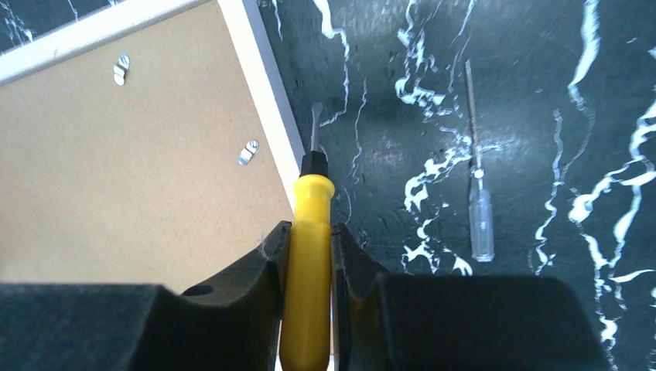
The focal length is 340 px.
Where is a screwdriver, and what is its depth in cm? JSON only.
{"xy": [306, 309], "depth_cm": 10.6}
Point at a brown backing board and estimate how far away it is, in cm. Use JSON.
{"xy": [135, 205], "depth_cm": 29.3}
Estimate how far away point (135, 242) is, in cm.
31.3
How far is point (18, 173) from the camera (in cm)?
31.2
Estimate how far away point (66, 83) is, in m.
0.258
